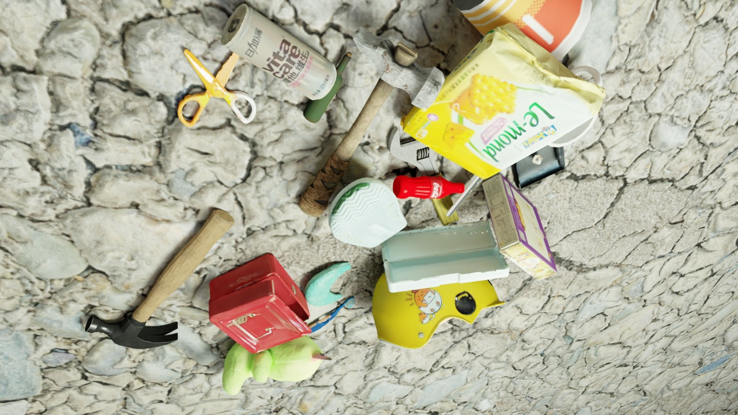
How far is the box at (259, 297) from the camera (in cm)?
90.5
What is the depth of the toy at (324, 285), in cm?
96.1
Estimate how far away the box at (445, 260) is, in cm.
88.8
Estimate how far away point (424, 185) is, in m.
0.82
